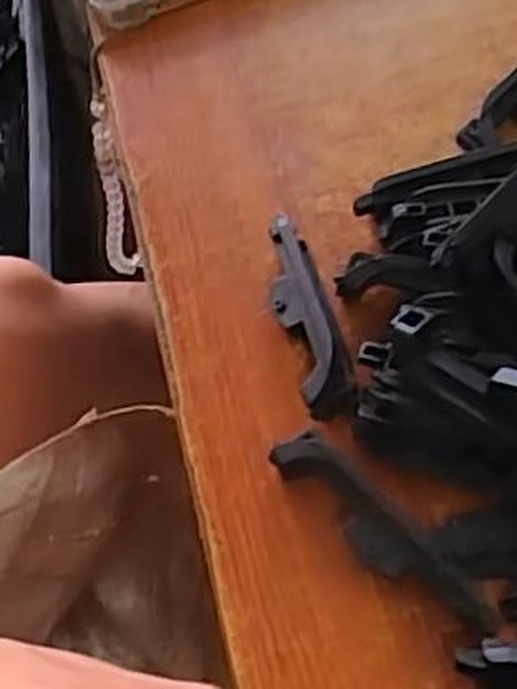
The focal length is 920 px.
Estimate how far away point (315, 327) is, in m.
0.285
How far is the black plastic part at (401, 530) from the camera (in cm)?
25.5
